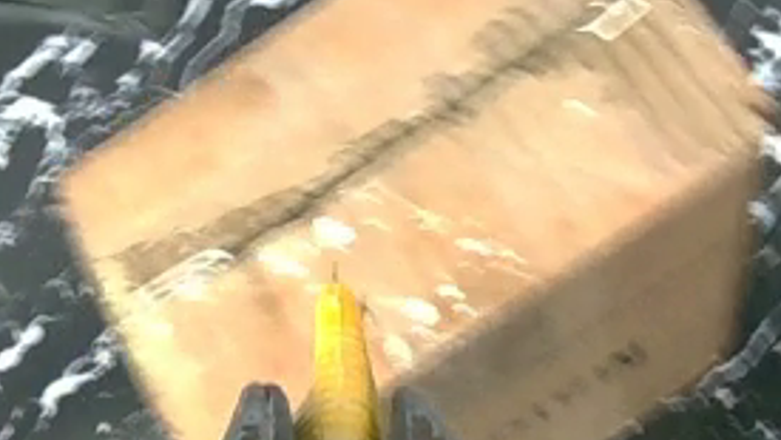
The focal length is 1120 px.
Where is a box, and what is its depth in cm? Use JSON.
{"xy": [504, 132], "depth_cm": 28.0}
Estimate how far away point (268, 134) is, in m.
0.30
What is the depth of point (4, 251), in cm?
56.3
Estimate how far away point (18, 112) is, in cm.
58.8
